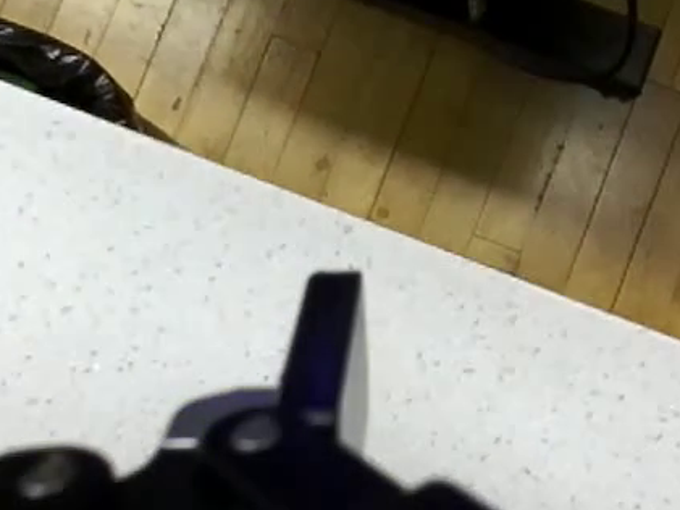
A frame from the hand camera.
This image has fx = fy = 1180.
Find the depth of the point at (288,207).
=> About 0.464 metres from the camera.
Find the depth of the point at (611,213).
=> About 1.321 metres from the camera.
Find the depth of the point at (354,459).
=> About 0.114 metres from the camera.
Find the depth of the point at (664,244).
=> About 1.317 metres from the camera.
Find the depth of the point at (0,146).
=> About 0.469 metres from the camera.
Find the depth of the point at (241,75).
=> About 1.350 metres from the camera.
